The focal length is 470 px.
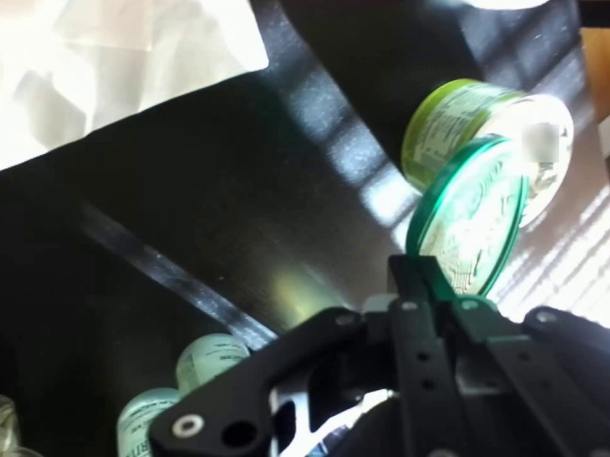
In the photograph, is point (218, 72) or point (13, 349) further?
point (13, 349)

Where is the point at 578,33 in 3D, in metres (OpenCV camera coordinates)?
(0.197, -0.141, 0.326)

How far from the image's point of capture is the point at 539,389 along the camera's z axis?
8.5cm

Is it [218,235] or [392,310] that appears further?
[218,235]

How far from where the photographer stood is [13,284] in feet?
0.823

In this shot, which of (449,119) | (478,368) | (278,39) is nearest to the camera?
(478,368)

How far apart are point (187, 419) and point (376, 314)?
6.2 centimetres

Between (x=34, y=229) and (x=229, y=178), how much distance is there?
0.101 m

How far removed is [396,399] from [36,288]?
232 mm

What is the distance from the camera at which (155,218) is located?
0.869ft

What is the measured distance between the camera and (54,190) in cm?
23.9

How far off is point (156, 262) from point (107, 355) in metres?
0.068

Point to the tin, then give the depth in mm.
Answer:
(457, 123), 265 mm

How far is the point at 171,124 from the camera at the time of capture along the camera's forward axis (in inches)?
9.70

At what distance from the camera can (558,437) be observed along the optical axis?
0.236ft

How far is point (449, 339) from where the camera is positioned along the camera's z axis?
4.80 inches

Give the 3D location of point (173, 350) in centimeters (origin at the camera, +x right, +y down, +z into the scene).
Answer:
(-8.5, 7.9, 30.8)

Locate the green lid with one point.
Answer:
[469,215]

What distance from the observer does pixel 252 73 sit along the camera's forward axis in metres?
0.251
